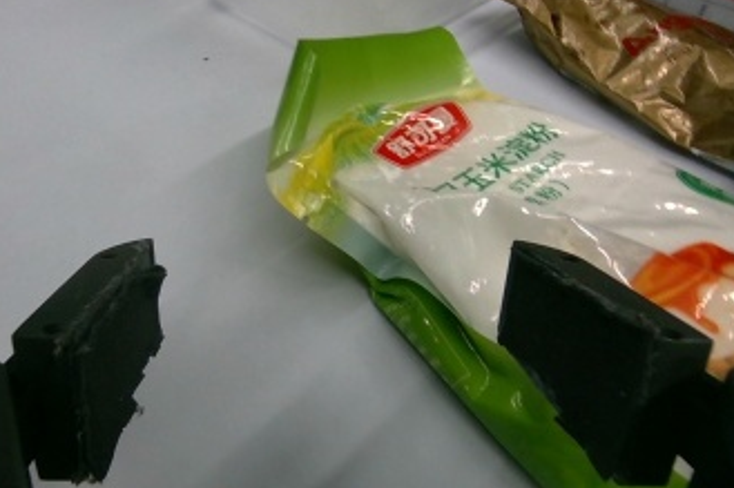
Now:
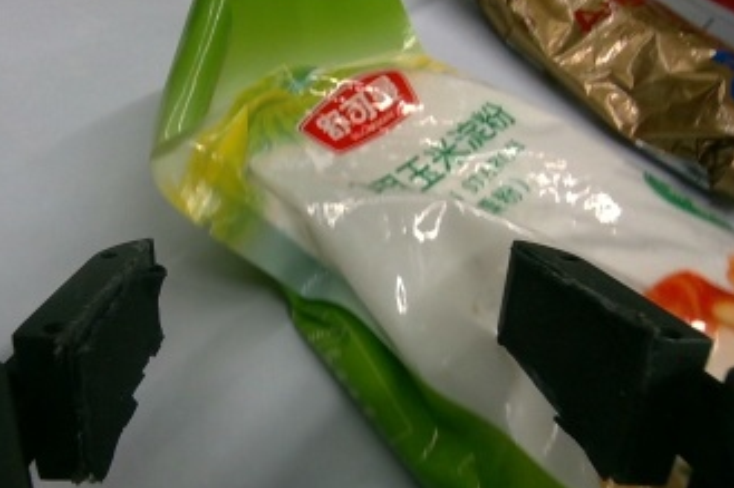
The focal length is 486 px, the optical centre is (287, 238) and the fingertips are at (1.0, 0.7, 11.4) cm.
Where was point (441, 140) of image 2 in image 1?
[491, 154]
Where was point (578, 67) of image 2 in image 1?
[629, 88]
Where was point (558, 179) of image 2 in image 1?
[595, 178]
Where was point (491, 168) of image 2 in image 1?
[535, 173]
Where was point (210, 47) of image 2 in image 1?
[306, 92]
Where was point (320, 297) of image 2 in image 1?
[393, 276]
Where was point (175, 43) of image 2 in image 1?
[279, 92]
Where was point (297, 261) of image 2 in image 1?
[375, 250]
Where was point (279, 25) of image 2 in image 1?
[356, 73]
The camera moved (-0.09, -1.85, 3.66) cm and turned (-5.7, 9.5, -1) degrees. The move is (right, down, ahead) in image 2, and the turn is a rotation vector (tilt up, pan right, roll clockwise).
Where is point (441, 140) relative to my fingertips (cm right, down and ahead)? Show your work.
Match in image 1: (491, 154)
Lens distortion: small
Without the rotation = (491, 154) rotated by (5.7, -9.5, 1) degrees = (407, 112)
Disparity in x = 407 - 441 = -34 px
Pixels from centre = 407 - 287 = 120 px
Depth = (focal length * move right - pixels from centre * move ahead) / disparity = (486 * (-0.09) - 120 * 3.66) / (-34) = (-43.74 - 439.2) / (-34) = -482.94 / (-34) = 14.2 cm
Right of the camera = (x - centre x) * depth / focal length = (441 - 287) * 14.2 / 486 = 4.5 cm
Down from the camera = (y - centre y) * depth / focal length = (140 - 238) * 14.2 / 486 = -2.9 cm
From the fingertips = (right, down, depth) - fingertips = (4.5, -2.9, 14.2) - (1.0, 0.7, 11.4) = (3.5, -3.6, 2.8) cm
If I closed now, would that point be between the fingertips? no
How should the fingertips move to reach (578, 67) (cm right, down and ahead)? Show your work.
Match in image 1: (629, 88)
Lens distortion: small
Without the rotation = (629, 88) rotated by (5.7, -9.5, 1) degrees = (532, 56)
Disparity in x = 532 - 578 = -46 px
Pixels from centre = 532 - 287 = 245 px
Depth = (focal length * move right - pixels from centre * move ahead) / disparity = (486 * (-0.09) - 245 * 3.66) / (-46) = (-43.74 - 896.7) / (-46) = -940.44 / (-46) = 20.4 cm
Right of the camera: about 12.3 cm
Down from the camera: about -7.3 cm
From the fingertips = (right, down, depth) - fingertips = (12.3, -7.3, 20.4) - (1.0, 0.7, 11.4) = (11.3, -8.0, 9.0) cm
If I closed now, would that point be between the fingertips? no
